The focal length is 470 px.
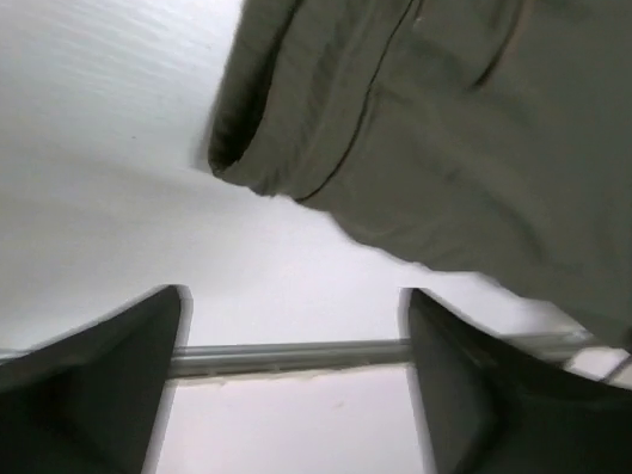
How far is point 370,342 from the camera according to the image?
38.9 centimetres

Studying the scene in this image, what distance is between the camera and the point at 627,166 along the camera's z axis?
391 mm

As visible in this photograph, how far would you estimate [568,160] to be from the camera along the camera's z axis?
13.67 inches

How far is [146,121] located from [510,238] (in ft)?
0.968

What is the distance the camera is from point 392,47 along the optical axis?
8.77 inches

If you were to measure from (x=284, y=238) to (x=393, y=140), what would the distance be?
0.269 feet

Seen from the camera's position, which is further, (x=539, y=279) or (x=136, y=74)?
(x=539, y=279)

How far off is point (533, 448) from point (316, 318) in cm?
27.5

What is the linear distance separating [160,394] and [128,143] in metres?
0.114

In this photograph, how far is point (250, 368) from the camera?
0.336 metres

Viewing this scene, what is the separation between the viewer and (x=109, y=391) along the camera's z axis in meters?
0.095

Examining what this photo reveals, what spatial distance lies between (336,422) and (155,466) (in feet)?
0.557

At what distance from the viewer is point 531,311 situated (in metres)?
0.496

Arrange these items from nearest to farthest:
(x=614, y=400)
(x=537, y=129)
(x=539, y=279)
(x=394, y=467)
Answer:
(x=614, y=400), (x=537, y=129), (x=539, y=279), (x=394, y=467)

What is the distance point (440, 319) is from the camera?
0.112 metres

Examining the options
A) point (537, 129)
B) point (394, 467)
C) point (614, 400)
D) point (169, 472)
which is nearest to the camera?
point (614, 400)

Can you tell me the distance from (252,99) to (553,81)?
0.193 meters

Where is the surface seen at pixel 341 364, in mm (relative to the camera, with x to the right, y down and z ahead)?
(21, 107, 390)

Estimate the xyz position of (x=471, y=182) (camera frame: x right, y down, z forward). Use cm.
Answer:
(10.2, -3.6, 30.9)

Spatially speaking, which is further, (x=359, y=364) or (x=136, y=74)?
(x=359, y=364)

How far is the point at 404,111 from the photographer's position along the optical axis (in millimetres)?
250

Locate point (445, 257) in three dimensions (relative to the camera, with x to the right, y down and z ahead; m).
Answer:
(0.096, 0.015, 0.352)

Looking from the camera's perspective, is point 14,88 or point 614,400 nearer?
point 614,400
